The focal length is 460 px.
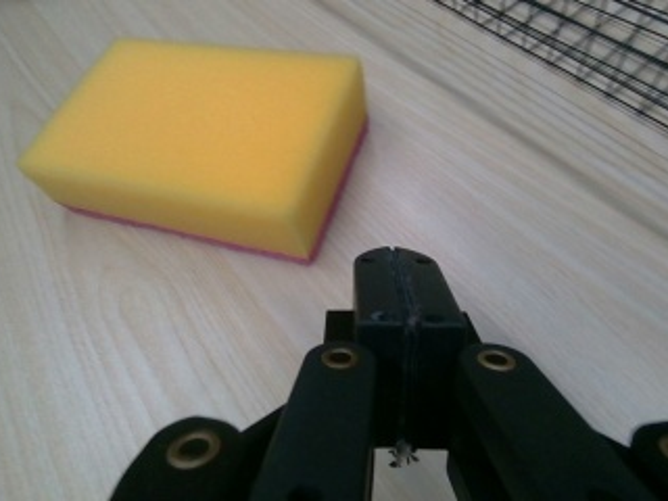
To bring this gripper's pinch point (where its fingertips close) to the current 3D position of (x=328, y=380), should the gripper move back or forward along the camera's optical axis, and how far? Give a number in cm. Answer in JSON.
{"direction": "back", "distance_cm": 4.6}

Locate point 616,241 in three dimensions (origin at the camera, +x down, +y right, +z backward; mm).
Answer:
(-3, 90, -140)

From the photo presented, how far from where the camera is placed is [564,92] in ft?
0.565

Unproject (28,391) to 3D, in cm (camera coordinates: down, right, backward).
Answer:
(4.7, -10.2, -15.3)

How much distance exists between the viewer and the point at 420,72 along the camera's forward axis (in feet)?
0.626

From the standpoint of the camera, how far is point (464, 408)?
66 mm

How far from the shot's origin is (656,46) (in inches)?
6.87

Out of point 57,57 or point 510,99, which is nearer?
point 510,99

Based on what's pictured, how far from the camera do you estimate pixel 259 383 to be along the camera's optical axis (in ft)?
0.459

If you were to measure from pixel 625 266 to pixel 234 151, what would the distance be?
12.7 centimetres

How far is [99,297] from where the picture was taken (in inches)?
6.51

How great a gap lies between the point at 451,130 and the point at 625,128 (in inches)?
2.41

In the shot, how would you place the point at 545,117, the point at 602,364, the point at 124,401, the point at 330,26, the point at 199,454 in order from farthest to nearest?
the point at 330,26, the point at 545,117, the point at 124,401, the point at 602,364, the point at 199,454

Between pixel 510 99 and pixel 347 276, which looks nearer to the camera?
pixel 347 276

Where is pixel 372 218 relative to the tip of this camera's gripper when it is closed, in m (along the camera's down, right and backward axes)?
(-0.018, 0.002, -0.048)

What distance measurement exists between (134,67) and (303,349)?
12.5cm

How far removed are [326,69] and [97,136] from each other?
3.28 inches

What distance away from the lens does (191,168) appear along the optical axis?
14.5 cm

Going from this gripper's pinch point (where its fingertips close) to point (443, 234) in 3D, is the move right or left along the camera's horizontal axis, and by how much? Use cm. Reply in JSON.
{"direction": "right", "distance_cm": 2.5}

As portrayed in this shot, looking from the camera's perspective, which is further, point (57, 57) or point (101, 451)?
point (57, 57)

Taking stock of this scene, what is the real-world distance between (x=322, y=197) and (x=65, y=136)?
95 mm

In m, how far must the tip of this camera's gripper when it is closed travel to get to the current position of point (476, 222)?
0.057

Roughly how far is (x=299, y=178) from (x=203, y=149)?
3.5cm

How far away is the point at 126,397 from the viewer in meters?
0.145

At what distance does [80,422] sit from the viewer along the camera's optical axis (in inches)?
5.68

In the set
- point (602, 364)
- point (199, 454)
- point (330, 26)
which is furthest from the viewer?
point (330, 26)

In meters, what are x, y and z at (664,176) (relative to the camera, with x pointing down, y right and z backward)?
(-0.025, 0.111, -0.148)
